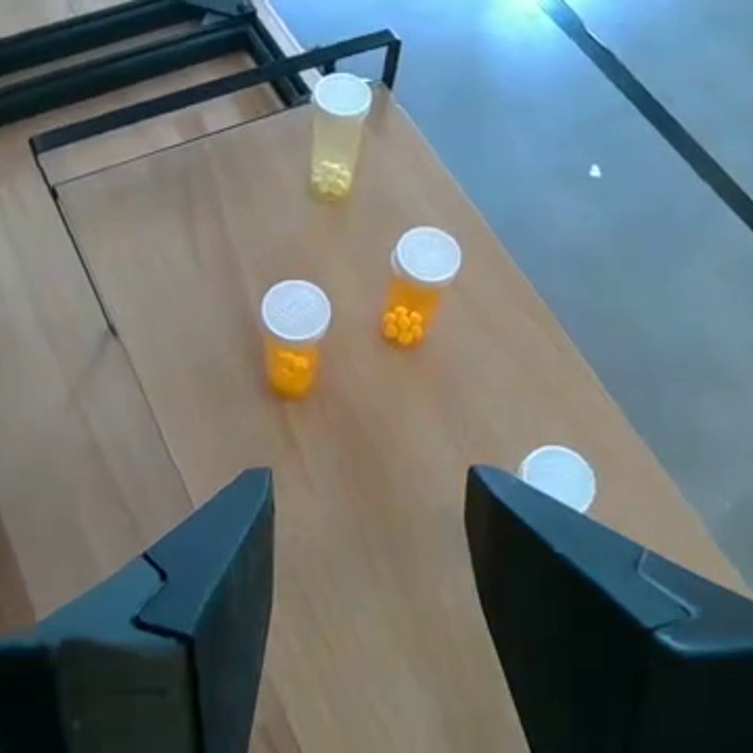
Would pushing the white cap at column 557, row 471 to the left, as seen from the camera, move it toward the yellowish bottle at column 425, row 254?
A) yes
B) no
A)

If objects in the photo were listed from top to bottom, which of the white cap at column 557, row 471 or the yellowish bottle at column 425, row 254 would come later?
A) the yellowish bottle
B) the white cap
B)

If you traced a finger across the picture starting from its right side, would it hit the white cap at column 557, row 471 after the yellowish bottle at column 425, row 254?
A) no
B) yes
A)

